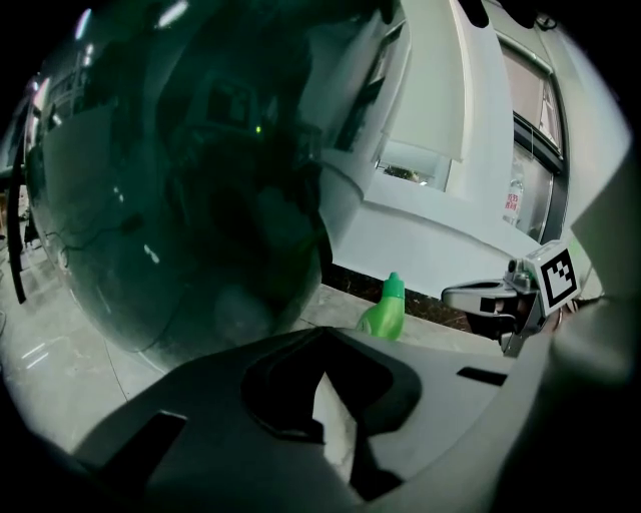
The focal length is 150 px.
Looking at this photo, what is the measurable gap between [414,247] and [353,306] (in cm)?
27.9

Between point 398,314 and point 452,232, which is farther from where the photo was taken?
point 452,232

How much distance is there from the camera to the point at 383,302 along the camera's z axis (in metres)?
0.190

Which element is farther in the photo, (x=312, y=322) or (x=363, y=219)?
(x=363, y=219)

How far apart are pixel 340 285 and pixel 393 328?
38.2 cm

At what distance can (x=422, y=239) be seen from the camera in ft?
1.390

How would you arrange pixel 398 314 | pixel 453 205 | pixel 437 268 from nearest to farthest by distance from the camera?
pixel 398 314 → pixel 453 205 → pixel 437 268

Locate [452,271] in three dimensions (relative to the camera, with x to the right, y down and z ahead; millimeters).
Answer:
(436, 55, 407)

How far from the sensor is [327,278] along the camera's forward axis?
56.6 centimetres

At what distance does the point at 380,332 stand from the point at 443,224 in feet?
1.344

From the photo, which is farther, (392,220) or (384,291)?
(392,220)

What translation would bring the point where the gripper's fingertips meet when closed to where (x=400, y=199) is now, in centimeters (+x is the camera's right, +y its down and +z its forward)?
(23.2, -21.8, 30.0)

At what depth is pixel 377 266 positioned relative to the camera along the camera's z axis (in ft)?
1.620

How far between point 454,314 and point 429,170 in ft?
2.001

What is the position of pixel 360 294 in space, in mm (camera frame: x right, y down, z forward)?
(146, 146, 537)

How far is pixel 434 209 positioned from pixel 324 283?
0.453m

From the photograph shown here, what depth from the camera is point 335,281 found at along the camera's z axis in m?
0.558

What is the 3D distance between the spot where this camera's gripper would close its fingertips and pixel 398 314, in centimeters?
11.6

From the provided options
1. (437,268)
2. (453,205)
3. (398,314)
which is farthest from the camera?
(437,268)

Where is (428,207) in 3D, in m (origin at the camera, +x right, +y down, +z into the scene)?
(0.323, -0.140, 0.387)

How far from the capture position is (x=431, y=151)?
45.6 cm

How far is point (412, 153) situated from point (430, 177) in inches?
5.76

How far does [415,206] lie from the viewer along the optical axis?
1.313 feet

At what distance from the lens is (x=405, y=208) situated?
1.352ft

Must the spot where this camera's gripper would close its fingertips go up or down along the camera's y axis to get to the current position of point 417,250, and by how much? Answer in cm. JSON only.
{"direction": "up", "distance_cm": 6.5}

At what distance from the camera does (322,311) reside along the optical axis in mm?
444
